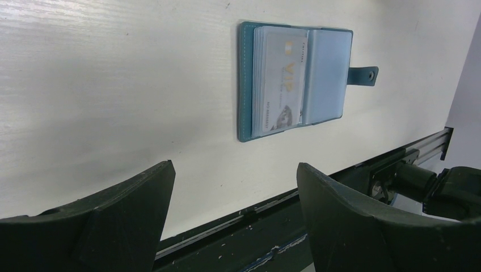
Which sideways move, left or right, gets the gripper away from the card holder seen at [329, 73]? left
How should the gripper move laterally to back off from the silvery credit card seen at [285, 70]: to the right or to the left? left
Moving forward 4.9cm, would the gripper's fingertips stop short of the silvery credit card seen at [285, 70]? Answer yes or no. yes
